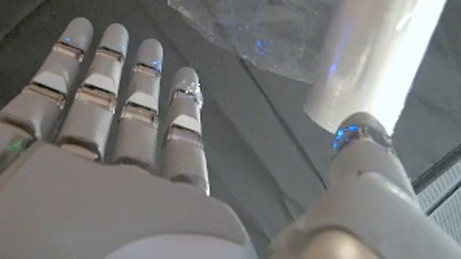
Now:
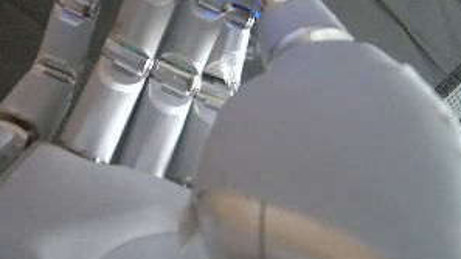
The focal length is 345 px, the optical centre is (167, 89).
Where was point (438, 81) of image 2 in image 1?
hidden
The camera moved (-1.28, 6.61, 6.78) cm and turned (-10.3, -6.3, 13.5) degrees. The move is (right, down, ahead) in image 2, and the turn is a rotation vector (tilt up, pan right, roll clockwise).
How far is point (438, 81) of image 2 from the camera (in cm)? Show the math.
In image 1: hidden, so can't triangulate
Depth by eye ≈ 69.0 cm
